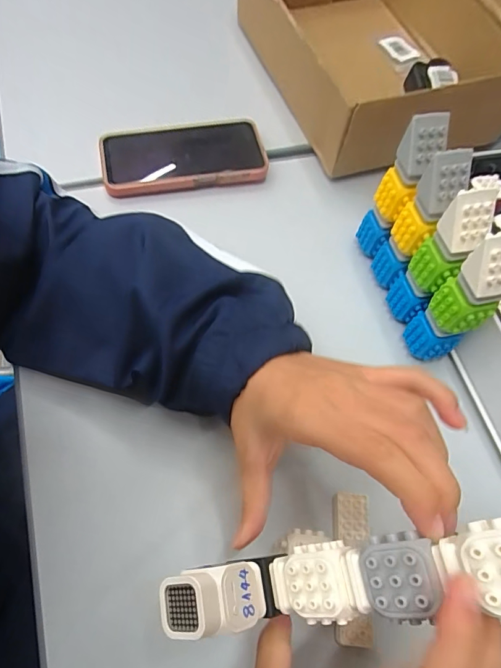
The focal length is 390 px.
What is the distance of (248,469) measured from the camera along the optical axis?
0.220 metres

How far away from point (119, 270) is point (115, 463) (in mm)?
146

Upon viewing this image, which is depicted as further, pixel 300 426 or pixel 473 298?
pixel 473 298

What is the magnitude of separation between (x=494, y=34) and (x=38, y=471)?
665mm

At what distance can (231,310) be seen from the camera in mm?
265

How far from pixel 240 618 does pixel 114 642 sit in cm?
13.2

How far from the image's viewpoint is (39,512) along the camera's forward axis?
253 millimetres

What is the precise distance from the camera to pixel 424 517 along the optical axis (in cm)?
15.7

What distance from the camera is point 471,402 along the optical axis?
35.2 centimetres

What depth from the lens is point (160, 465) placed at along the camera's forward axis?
11.48 inches

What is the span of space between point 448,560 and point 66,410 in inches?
10.85

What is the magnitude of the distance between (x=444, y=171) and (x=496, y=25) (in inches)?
13.16

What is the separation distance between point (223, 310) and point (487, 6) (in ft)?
1.658

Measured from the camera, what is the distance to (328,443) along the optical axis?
7.21 inches

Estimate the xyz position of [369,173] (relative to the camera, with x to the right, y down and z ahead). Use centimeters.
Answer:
(11.9, -15.1, 48.5)

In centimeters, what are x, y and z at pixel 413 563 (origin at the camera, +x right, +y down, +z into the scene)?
(6.6, 9.5, 14.6)

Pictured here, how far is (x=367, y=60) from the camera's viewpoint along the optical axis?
2.010ft

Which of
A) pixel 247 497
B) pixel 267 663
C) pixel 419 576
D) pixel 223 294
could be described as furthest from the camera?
pixel 223 294

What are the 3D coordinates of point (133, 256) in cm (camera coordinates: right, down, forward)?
(-8.4, -4.6, 28.5)

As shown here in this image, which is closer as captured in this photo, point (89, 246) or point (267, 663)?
point (267, 663)

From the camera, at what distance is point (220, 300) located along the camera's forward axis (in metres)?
0.268

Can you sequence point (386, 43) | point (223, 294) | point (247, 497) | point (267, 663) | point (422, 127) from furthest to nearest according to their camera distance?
1. point (386, 43)
2. point (422, 127)
3. point (223, 294)
4. point (247, 497)
5. point (267, 663)

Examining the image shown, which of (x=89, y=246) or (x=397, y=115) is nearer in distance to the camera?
(x=89, y=246)
